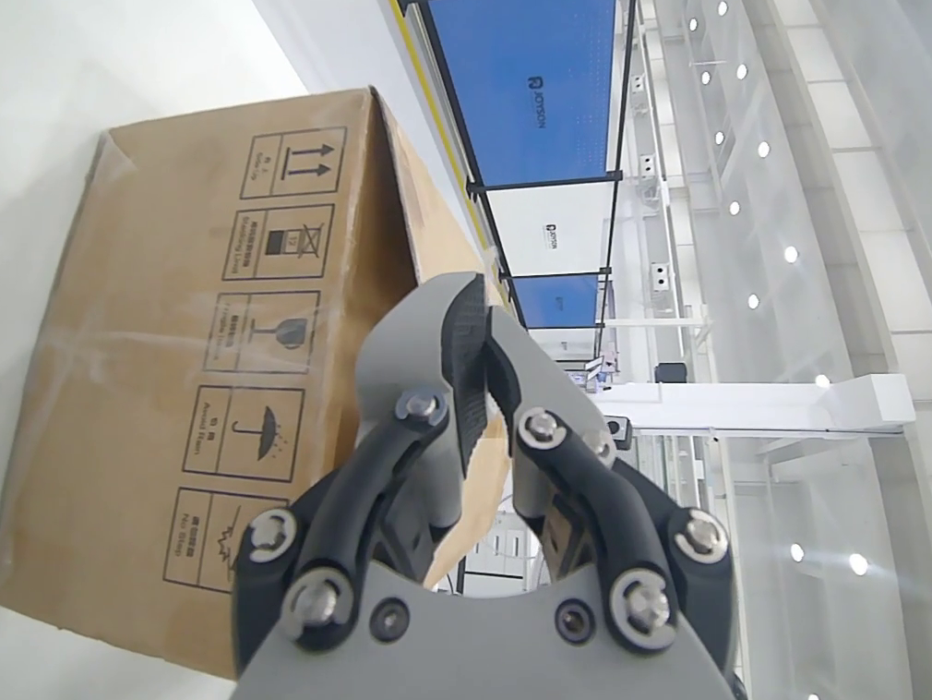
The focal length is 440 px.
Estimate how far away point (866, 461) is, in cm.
430.1
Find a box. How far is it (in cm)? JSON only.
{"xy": [240, 247], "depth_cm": 18.8}
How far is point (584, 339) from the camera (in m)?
5.825
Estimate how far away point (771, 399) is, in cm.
448.9
